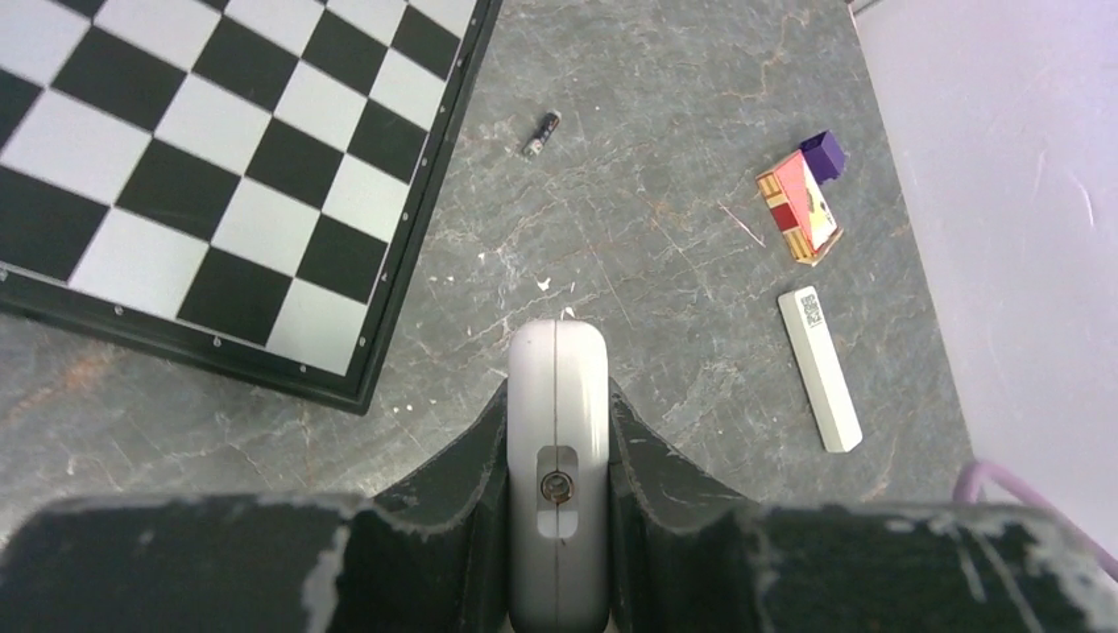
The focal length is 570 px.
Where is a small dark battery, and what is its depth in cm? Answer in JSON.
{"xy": [553, 118], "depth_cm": 39.1}
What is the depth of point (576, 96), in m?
0.420
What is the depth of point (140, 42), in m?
0.241
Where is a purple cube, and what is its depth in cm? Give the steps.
Pixel: (824, 157)
Edge pixels: (814, 137), (835, 178)
Span in the image = sqrt((835 - 814)^2 + (178 - 137)^2) = 46 px
True span ≈ 4.7 cm
Distance = focal length * true span / span in the image = 570 * 4.7 / 46 = 58.2 cm
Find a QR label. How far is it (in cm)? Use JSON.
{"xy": [812, 313], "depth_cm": 51.2}
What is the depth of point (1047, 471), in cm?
68.3
